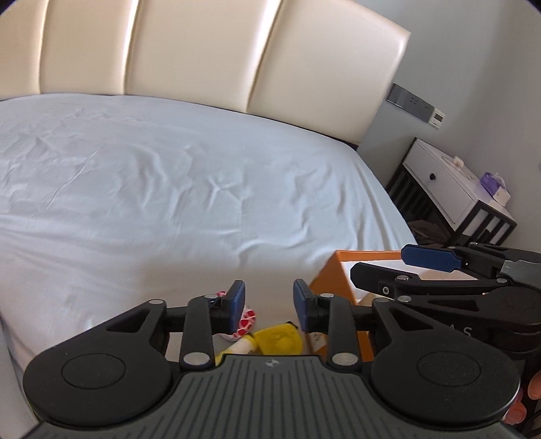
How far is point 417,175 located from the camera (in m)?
0.923

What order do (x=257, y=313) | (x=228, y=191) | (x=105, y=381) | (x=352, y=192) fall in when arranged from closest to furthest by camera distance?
(x=105, y=381), (x=257, y=313), (x=228, y=191), (x=352, y=192)

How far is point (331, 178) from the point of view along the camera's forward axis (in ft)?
2.045

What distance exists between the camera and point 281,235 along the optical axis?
42.1cm

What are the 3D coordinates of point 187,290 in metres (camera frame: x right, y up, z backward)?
(-0.106, -0.082, -0.298)

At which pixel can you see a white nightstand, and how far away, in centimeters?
(449, 188), 74.1 centimeters

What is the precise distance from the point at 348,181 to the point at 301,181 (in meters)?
0.154

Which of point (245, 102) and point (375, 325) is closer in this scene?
point (375, 325)

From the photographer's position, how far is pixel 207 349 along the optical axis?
6.6 cm

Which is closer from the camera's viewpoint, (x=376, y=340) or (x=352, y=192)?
(x=376, y=340)

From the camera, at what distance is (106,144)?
0.480 meters

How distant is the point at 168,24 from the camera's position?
0.566m

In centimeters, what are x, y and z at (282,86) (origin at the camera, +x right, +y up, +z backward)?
(3.6, 46.3, -75.1)

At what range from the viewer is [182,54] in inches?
25.55

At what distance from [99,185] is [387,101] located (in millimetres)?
1027

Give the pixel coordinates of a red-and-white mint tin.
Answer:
(246, 319)

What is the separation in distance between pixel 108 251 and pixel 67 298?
0.093 metres

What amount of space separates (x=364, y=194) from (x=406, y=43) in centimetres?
62.3

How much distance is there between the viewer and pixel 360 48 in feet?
2.136
